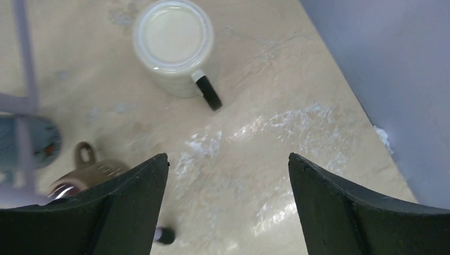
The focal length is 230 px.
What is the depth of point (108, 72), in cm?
30.3
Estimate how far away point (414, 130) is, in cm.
28.2
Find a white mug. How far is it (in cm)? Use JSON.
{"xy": [174, 31], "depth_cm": 22.5}
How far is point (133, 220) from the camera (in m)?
0.102
